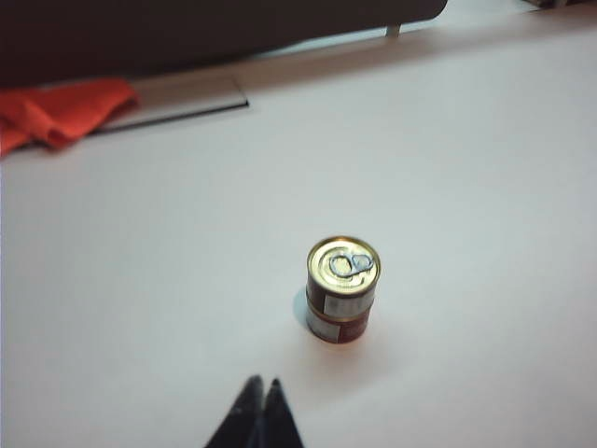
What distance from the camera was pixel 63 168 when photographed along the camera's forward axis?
498 millimetres

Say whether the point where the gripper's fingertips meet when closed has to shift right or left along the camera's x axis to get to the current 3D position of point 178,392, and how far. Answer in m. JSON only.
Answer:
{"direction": "left", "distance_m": 0.085}

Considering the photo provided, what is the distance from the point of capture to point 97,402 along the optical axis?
0.31 metres

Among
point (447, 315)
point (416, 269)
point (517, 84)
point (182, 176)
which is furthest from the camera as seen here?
point (517, 84)

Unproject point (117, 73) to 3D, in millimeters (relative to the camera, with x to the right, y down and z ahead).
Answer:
(-281, -225, 632)

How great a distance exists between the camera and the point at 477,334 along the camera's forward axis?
0.35 meters

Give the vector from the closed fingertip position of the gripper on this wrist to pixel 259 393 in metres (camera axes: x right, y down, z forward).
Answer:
(-0.025, 0.087, 0.220)

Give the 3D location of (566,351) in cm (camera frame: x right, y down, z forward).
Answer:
(20.9, 10.1, 34.2)

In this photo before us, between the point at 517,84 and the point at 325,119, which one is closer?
the point at 325,119

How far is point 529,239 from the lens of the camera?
1.406 ft

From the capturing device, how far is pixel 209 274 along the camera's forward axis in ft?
1.28

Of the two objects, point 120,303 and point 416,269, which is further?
point 416,269

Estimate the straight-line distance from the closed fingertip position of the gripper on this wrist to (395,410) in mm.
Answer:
244

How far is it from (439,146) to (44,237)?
18.07 inches

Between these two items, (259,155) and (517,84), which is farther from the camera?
(517,84)

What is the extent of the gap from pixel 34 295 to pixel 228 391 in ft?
0.65

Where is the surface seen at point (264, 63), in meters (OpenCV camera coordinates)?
(-0.069, -0.268, 0.700)

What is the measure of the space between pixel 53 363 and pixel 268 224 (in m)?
0.22

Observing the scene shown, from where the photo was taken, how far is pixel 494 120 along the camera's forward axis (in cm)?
58.4

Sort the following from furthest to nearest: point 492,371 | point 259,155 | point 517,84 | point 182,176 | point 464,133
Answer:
point 517,84 → point 464,133 → point 259,155 → point 182,176 → point 492,371

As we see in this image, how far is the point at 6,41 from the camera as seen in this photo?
546 millimetres

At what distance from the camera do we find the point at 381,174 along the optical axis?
0.50 meters

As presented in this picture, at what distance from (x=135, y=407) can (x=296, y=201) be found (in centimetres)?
25.0

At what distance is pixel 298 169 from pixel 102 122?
0.28 meters

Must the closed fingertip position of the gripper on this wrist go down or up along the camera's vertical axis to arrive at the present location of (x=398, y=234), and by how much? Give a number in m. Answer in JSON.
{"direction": "up", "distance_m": 0.028}

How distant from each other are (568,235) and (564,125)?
0.730ft

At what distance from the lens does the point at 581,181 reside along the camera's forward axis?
493 mm
